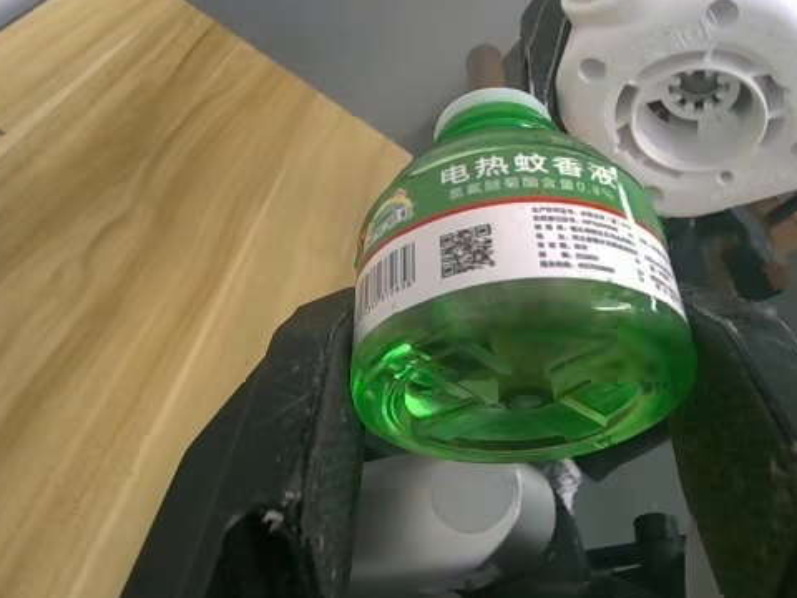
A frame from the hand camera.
Panning which way, right or left, would be sensible if you want the green bottle at pixel (522, 336) centred in the shot? right
Pushing the green bottle at pixel (522, 336) from its right side in the image, would it travel toward the edge or the middle of the photo? the middle
